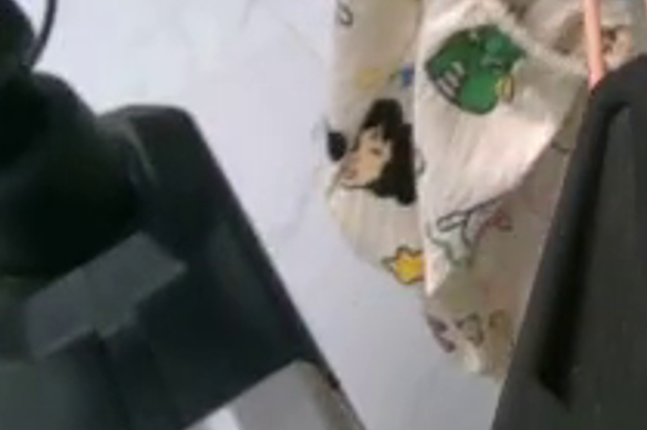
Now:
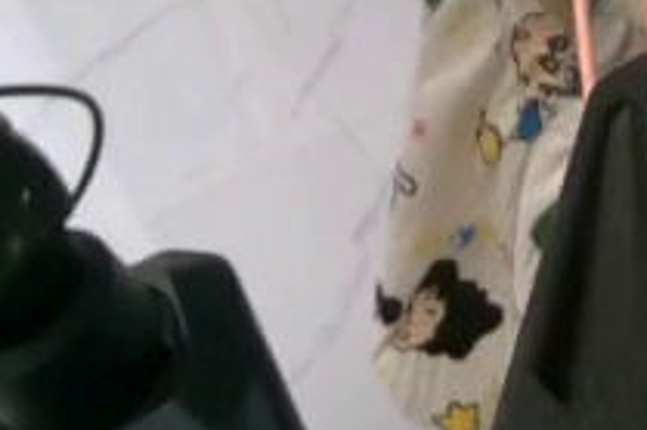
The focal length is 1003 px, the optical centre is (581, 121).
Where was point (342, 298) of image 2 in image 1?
[300, 196]
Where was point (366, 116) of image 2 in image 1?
[315, 22]
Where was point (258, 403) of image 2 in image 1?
[224, 235]
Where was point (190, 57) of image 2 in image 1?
out of view
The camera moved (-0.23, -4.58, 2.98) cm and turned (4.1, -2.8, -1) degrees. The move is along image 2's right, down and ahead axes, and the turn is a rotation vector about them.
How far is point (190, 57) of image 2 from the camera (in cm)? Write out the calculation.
Match in image 1: out of view, so can't triangulate
Depth ≈ 190.6 cm
